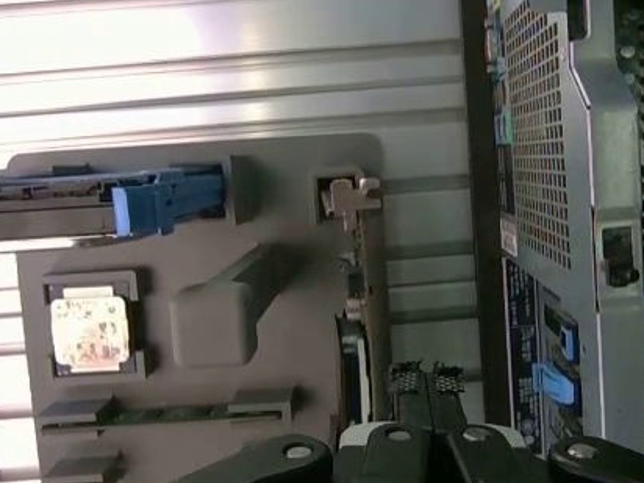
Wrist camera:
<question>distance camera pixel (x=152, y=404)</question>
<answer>I'd estimate 38.7 centimeters.</answer>
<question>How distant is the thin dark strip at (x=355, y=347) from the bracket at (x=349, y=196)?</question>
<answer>Roughly 8.9 centimeters.</answer>
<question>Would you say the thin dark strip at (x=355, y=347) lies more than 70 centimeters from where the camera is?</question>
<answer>No</answer>
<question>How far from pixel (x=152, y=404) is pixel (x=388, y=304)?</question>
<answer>Estimated: 15.4 centimeters.</answer>
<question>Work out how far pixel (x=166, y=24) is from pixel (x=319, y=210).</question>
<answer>They're about 14.8 centimeters apart.</answer>
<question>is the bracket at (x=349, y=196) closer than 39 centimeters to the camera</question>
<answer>Yes</answer>
